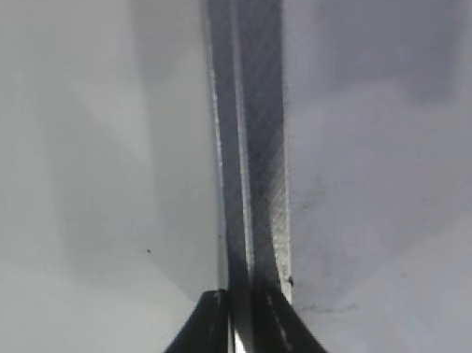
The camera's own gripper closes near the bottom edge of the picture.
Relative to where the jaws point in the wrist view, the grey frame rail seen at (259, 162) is 46 millimetres up.
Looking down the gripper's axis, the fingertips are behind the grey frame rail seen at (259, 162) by 7 millimetres.
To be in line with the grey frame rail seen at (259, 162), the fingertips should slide 3 millimetres right.
